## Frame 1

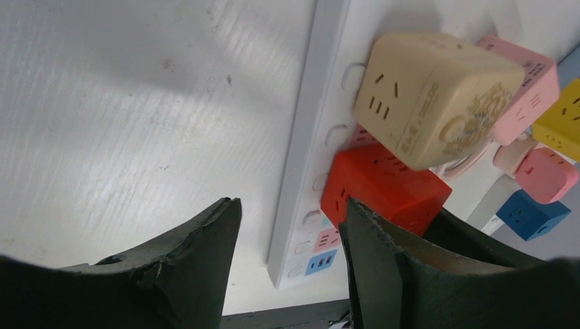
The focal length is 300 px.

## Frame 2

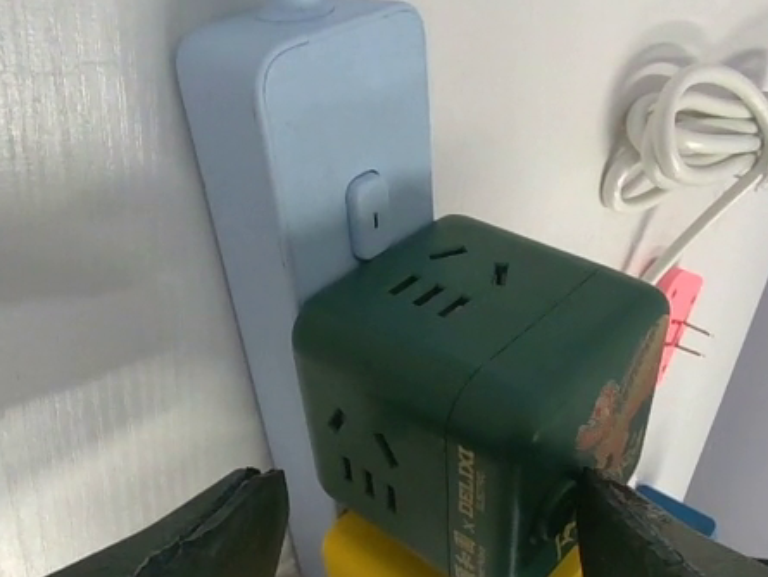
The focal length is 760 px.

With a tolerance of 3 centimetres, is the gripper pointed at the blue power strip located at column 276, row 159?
no
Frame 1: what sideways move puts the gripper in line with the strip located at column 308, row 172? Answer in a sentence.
Measured left/right from the fingertips, the strip located at column 308, row 172 sits 1.3 centimetres right.
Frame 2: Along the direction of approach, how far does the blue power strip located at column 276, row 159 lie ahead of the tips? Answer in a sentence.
In the gripper's forward direction, the gap from the tips to the blue power strip located at column 276, row 159 measures 2.8 centimetres.
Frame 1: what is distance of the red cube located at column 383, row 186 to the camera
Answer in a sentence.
From where the picture was taken, the red cube located at column 383, row 186 is about 18.6 centimetres away.
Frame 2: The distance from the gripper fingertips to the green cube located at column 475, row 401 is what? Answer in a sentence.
The distance separating the green cube located at column 475, row 401 from the fingertips is 3.1 centimetres.
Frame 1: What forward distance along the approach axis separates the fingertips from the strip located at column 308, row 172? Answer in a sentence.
For the fingertips to be even with the strip located at column 308, row 172, the arm must advance 4.7 centimetres.
